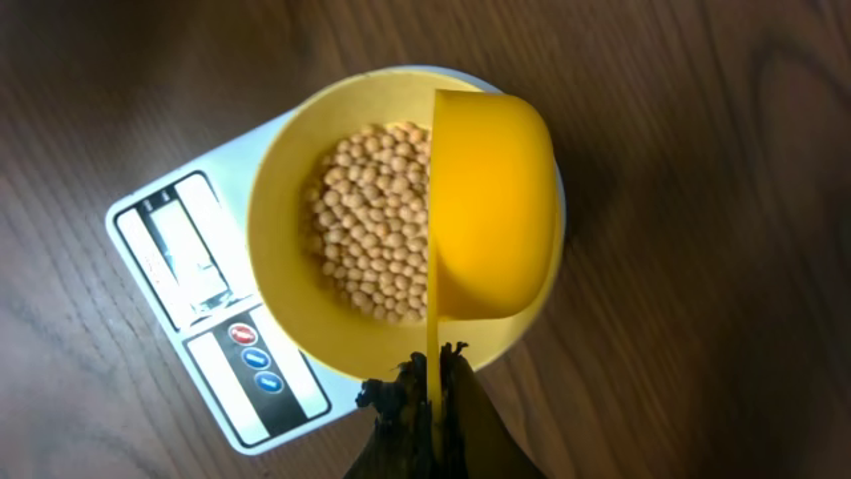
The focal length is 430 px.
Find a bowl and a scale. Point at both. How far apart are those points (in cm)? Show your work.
Bowl: pixel (359, 345), depth ≈ 17.9 cm
Scale: pixel (273, 394), depth ≈ 22.7 cm
Gap in the image plane ≈ 6.5 cm
Depth gap = 22.7 − 17.9 = 4.8 cm
Straight-line distance = √(gap in the image plane² + depth gap²) = √(6.5² + 4.8²) = 8.1 cm
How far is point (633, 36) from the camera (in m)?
0.245
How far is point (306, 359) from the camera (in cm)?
22.3
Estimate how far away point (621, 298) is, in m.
0.257
